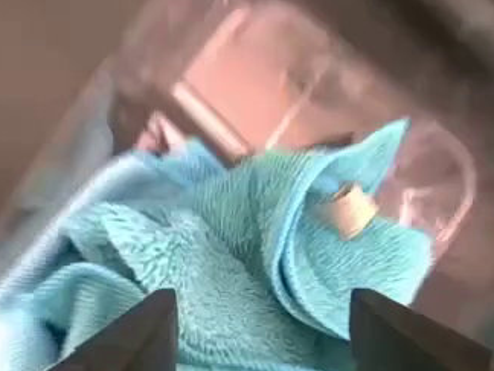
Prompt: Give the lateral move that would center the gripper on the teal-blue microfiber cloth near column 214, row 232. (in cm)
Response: left 1.3 cm

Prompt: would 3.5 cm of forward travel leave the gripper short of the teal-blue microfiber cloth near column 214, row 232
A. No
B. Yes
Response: B

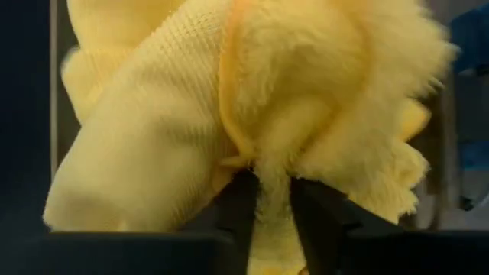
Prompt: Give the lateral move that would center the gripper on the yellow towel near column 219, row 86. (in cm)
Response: left 1.9 cm

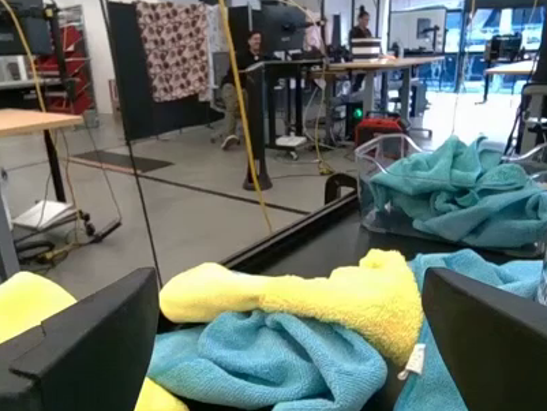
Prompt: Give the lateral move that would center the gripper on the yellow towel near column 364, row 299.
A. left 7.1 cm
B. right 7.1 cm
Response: B

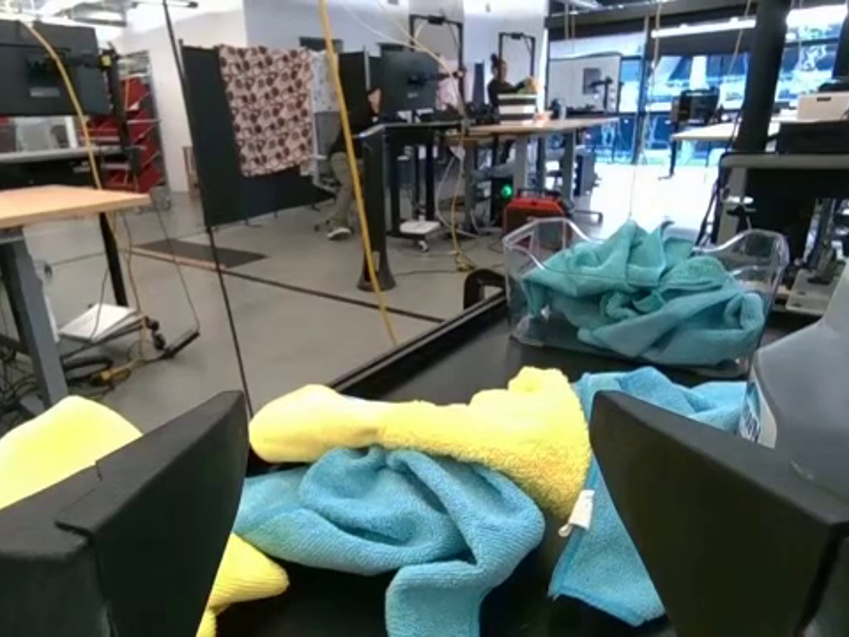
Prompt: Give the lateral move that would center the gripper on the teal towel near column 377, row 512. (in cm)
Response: left 0.6 cm

